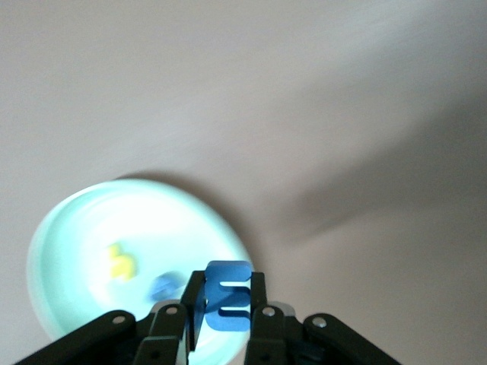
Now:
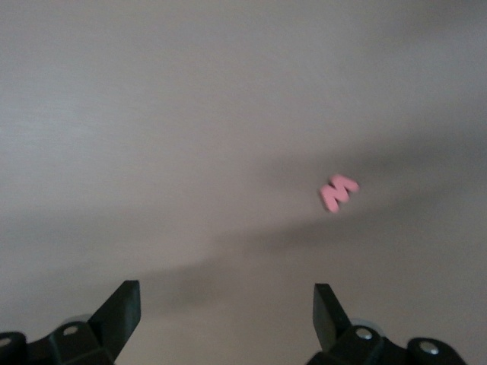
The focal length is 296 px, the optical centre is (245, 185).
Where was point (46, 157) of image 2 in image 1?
[356, 194]
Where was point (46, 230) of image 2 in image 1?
[371, 269]
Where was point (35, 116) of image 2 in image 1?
[337, 155]
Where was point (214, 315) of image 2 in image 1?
out of view
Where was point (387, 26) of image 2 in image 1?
out of view
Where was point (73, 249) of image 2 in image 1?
[403, 281]
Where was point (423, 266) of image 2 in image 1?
out of view
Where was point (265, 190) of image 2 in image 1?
out of view
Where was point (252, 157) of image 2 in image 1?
out of view
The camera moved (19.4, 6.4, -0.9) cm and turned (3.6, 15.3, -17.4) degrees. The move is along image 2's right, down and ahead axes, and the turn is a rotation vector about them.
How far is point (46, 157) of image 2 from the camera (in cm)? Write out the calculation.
Same point in image 1: (356, 194)
Lens distortion: small
Corrected for the turn = (356, 194) rotated by (-3.6, -15.3, 17.4) degrees = (264, 231)
Shift in x = 264 - 46 = 218 px
Pixels from centre = 264 - 245 = 19 px
Depth = (focal length * move right - pixels from centre * move ahead) / shift = (296 * 19.4 - 19 * (-0.9)) / 218 = (5742.4 - (-17.1)) / 218 = 5759.5 / 218 = 26.4 cm
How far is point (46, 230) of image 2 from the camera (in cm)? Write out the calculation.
Same point in image 1: (371, 269)
Lens distortion: small
Corrected for the turn = (371, 269) rotated by (-3.6, -15.3, 17.4) degrees = (257, 305)
Shift in x = 257 - 46 = 211 px
Pixels from centre = 257 - 245 = 12 px
Depth = (focal length * move right - pixels from centre * move ahead) / shift = (296 * 19.4 - 12 * (-0.9)) / 211 = (5742.4 - (-10.8)) / 211 = 5753.2 / 211 = 27.3 cm
